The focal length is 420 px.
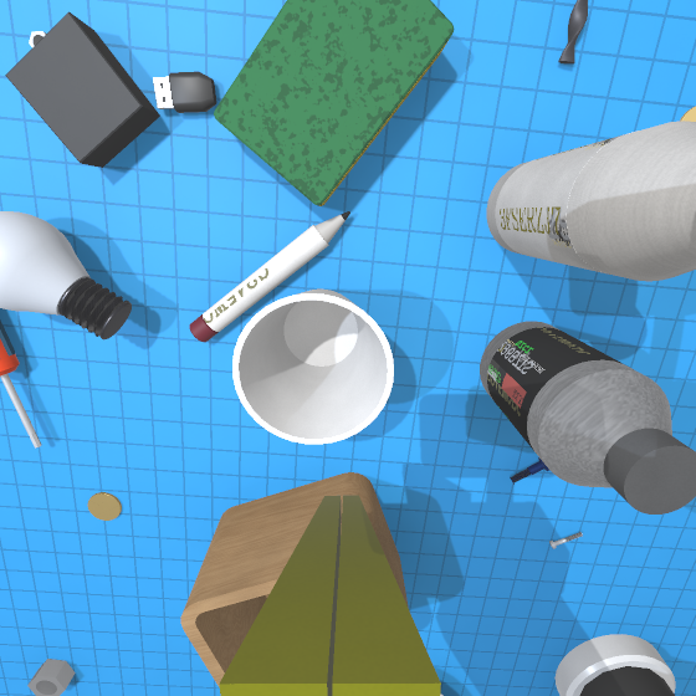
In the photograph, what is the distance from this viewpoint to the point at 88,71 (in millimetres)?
200

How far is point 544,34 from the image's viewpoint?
0.712ft

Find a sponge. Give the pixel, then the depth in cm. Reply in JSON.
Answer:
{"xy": [329, 83], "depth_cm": 19.7}

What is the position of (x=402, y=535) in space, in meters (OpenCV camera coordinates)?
(0.041, 0.140, 0.313)

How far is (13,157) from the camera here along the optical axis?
0.760ft

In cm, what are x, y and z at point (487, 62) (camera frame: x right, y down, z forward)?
(7.4, -15.0, 22.1)

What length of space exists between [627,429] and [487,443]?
12.9 cm

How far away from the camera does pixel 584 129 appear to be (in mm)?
231

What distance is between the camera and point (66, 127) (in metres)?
0.207

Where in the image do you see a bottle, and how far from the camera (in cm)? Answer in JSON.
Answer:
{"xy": [589, 416], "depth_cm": 17.5}

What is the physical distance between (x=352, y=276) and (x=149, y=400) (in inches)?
6.18

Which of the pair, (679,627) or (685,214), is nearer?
(685,214)

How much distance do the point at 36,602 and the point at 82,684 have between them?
9.3cm

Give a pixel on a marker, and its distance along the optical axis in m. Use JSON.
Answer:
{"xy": [266, 279], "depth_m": 0.239}

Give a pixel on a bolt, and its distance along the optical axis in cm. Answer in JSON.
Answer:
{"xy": [530, 471], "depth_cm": 29.0}

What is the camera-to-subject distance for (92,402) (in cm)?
27.7

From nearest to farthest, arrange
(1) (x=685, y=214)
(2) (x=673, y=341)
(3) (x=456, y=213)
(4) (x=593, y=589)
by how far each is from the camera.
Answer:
(1) (x=685, y=214), (3) (x=456, y=213), (2) (x=673, y=341), (4) (x=593, y=589)

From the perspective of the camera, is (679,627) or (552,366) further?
(679,627)

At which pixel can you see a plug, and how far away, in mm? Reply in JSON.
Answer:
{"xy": [185, 92], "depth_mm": 215}

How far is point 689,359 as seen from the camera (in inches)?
10.77

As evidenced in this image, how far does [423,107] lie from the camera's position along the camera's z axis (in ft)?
0.744

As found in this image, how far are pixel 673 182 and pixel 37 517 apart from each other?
406 millimetres

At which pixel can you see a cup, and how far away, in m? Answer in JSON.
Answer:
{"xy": [313, 368], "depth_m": 0.264}
